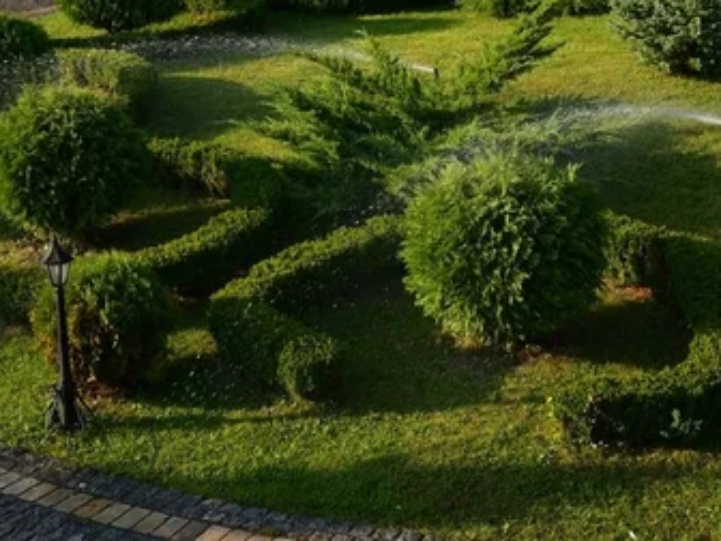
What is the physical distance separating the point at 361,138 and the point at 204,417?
331 cm

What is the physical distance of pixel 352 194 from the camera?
12546mm

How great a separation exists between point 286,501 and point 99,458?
4.45 ft

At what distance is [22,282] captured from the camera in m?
11.4

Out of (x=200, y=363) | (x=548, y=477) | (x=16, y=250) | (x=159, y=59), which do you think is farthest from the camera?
(x=159, y=59)

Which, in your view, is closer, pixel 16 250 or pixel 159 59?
pixel 16 250

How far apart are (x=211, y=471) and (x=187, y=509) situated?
44cm

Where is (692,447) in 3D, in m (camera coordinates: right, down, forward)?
(1.98, 1.06, 9.38)

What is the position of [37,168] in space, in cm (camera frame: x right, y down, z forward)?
(-256, -81, 1235)

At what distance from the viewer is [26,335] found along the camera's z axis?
37.7ft

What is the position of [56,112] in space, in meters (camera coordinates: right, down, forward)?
(-2.43, -1.26, 12.50)

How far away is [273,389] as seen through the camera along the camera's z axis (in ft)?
34.2

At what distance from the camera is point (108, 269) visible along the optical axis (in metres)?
10.4

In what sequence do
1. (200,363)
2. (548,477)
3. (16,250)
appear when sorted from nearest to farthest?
(548,477)
(200,363)
(16,250)

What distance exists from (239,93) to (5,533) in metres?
8.92

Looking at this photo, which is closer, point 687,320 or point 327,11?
point 687,320

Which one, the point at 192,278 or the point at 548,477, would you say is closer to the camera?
the point at 548,477

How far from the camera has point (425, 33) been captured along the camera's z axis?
19538 mm

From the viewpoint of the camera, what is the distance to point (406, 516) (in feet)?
29.0

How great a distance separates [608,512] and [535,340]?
2.19 meters

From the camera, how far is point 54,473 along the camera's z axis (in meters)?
9.56

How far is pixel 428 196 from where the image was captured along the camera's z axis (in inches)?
419

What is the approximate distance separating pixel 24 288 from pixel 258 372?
213 centimetres
